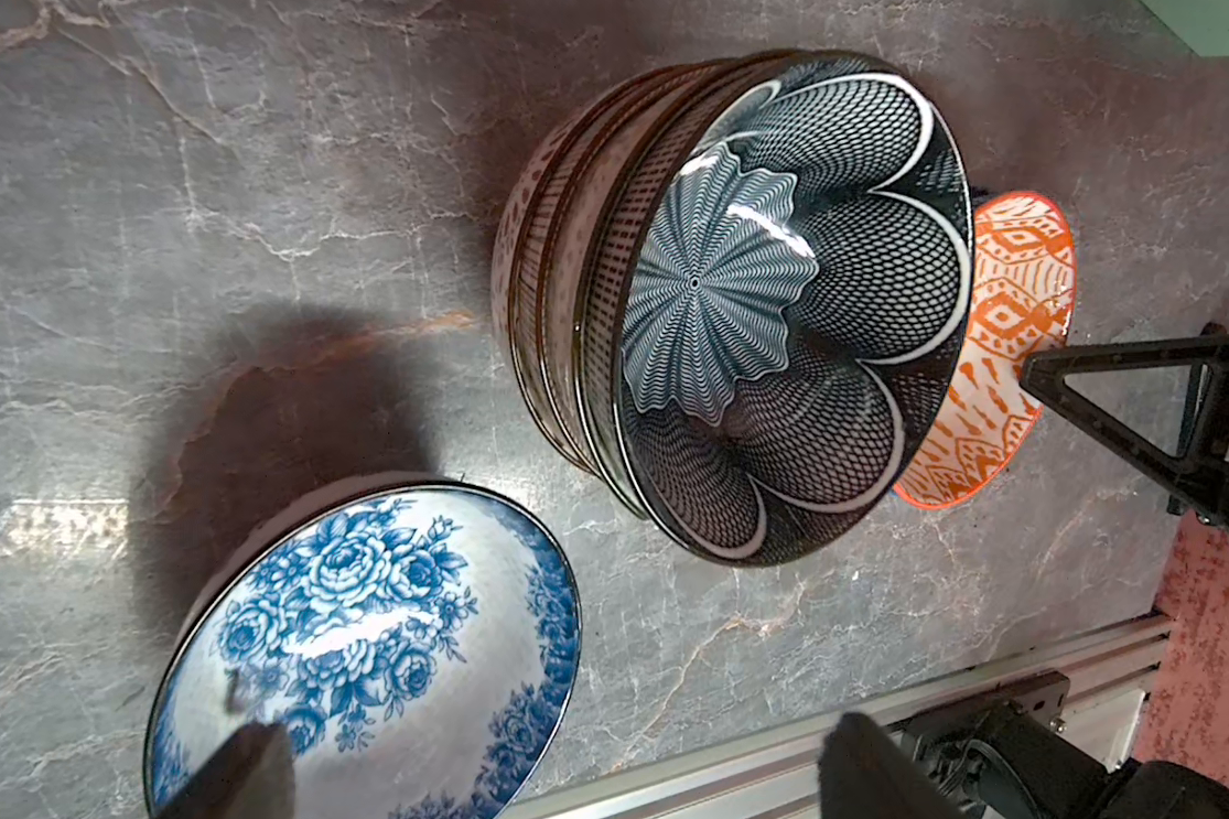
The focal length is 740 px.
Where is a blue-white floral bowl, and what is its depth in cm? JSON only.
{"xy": [396, 634], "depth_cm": 24.6}
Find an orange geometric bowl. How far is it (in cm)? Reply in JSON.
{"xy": [1020, 225], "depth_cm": 28.3}
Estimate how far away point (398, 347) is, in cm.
23.5
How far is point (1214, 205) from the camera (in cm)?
52.8
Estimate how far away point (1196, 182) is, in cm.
50.7
